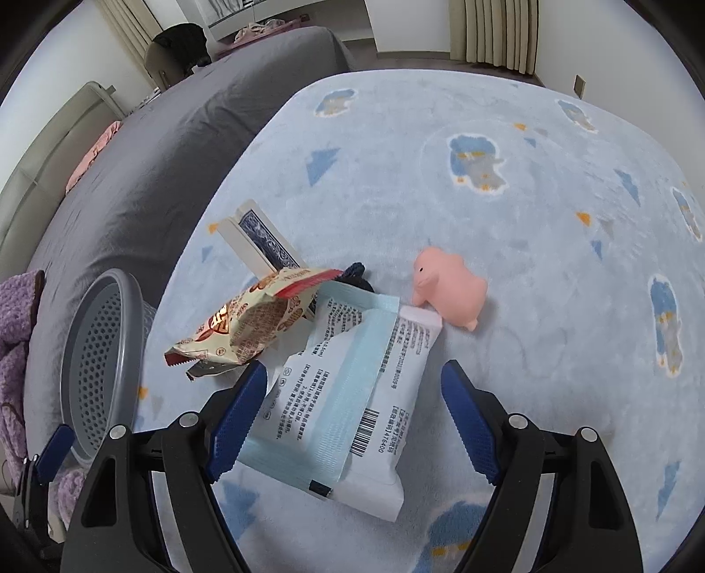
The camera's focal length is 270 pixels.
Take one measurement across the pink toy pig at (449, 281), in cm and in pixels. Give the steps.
True span ≈ 3.5 cm
Edges: (438, 314), (459, 255)
Apparent span = √((459 − 438)² + (314 − 255)²) = 63 px
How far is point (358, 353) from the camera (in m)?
0.12
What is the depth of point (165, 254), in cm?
44.0
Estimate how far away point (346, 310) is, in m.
0.14
